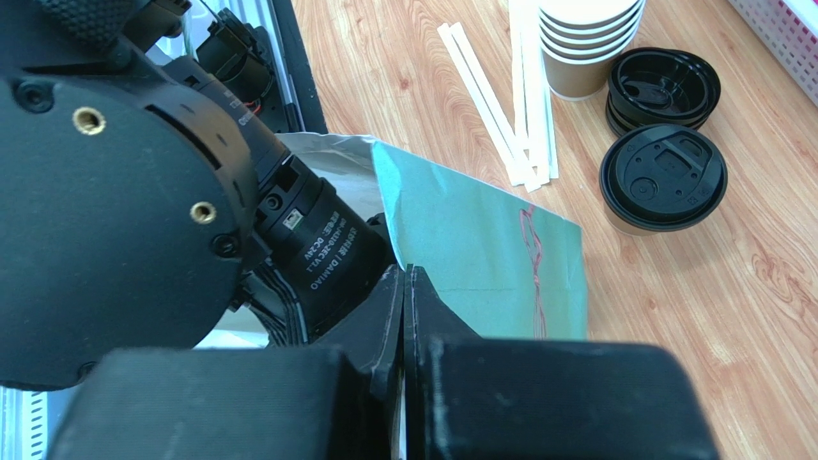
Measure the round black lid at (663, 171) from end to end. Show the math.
Actual size ≈ 8.4 cm
Opposite edges: (663, 124), (663, 230)
Size in the image = 230 − 124 = 106 px
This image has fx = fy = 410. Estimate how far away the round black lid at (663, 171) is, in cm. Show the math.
Depth = focal length × actual size ÷ size in the image = 410 × 8.4 ÷ 106 = 32.5 cm
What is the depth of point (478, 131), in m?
0.481
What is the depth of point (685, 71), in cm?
37.6
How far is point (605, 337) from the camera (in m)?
0.392
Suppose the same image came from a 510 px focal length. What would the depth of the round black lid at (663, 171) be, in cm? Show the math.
Depth = focal length × actual size ÷ size in the image = 510 × 8.4 ÷ 106 = 40.4 cm
